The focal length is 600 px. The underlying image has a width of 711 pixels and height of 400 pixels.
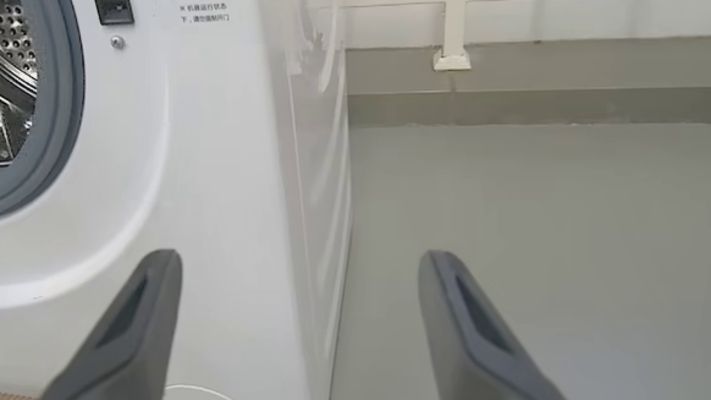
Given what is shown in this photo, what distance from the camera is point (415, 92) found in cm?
107.7

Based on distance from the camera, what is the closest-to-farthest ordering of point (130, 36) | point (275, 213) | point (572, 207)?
point (130, 36) → point (275, 213) → point (572, 207)

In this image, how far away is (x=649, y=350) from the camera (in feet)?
2.25

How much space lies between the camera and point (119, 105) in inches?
14.52

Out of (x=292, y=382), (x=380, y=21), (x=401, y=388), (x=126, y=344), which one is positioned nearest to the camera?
(x=126, y=344)

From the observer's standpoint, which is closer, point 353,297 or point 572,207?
point 353,297

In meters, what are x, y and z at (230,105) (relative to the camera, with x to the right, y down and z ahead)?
(-0.073, -0.054, 0.344)

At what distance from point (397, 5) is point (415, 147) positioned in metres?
0.25

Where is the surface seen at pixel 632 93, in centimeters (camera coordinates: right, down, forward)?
(46.6, -18.1, 107.7)

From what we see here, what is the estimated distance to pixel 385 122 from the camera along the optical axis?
1118 millimetres

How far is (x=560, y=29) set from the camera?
1.25 m

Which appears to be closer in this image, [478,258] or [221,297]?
[221,297]

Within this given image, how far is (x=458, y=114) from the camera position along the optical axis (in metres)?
1.10

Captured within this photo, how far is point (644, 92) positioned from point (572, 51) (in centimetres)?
18.4

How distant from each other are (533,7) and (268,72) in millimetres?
1020

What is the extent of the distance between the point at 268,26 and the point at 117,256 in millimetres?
203

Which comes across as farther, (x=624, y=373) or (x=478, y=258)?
(x=478, y=258)

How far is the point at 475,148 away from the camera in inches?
41.73

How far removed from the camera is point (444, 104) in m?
1.09

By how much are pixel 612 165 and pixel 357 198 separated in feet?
1.32

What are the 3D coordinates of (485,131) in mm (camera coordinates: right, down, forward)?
(229, -122, 1113)

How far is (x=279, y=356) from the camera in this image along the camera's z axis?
0.46 meters

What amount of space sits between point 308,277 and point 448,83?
714 mm
